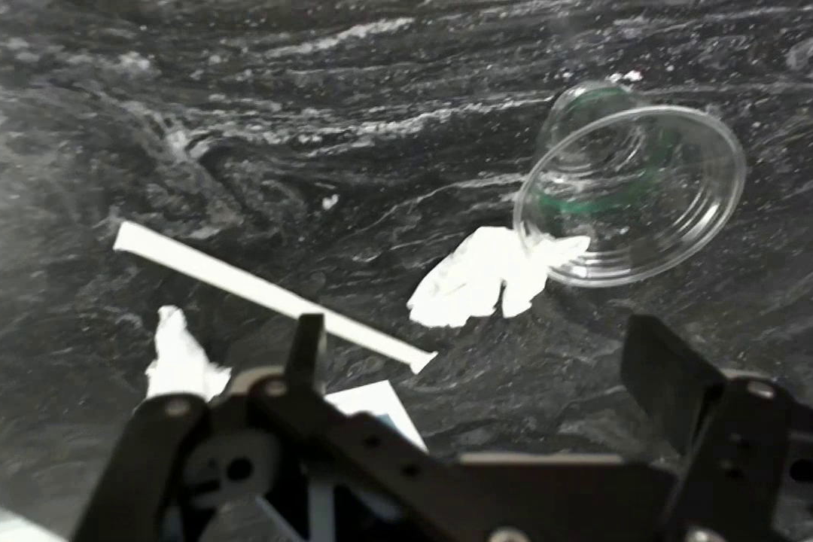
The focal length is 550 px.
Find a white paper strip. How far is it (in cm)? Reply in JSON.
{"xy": [141, 242], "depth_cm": 36.1}
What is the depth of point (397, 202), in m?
0.35
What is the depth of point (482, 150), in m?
0.33
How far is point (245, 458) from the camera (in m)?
0.11
